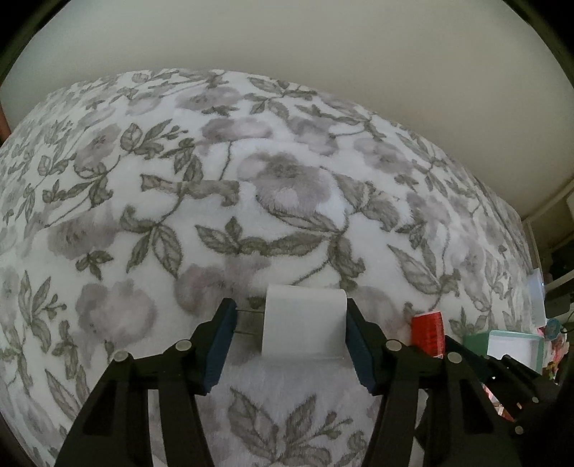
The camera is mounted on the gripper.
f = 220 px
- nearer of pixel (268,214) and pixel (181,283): pixel (181,283)
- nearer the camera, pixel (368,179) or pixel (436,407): pixel (436,407)
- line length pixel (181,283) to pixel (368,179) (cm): 17.7
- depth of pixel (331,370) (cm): 12.0
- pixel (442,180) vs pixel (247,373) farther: pixel (442,180)
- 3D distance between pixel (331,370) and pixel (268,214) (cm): 11.1
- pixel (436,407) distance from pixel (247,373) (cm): 9.9
